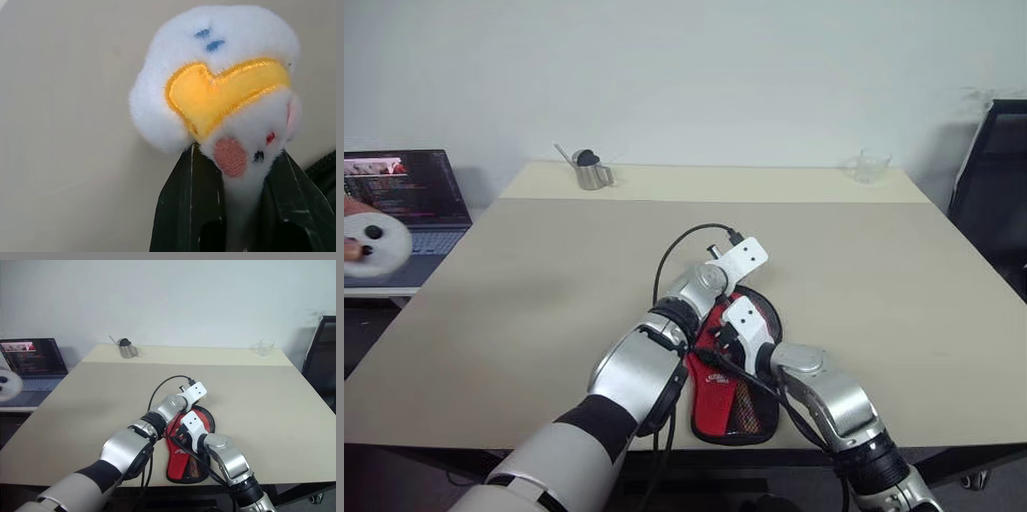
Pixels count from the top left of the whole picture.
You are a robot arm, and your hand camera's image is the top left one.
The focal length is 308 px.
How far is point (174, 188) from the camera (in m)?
0.067
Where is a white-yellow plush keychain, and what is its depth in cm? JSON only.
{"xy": [219, 75], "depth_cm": 7.4}
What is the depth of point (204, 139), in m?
0.071
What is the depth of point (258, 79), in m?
0.073
